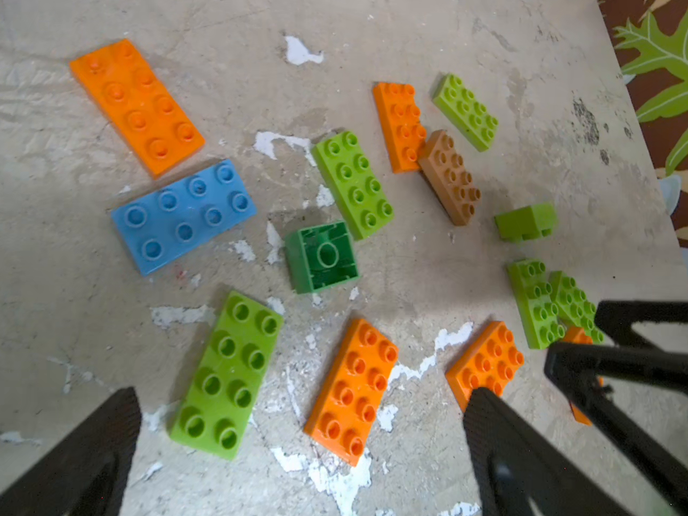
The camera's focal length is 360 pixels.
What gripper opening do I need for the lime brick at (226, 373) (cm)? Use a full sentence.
The physical width of the lime brick at (226, 373) comes out to 3.2 centimetres.

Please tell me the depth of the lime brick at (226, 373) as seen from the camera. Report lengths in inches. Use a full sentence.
From the viewpoint of this photo, the lime brick at (226, 373) is 6.5 inches away.

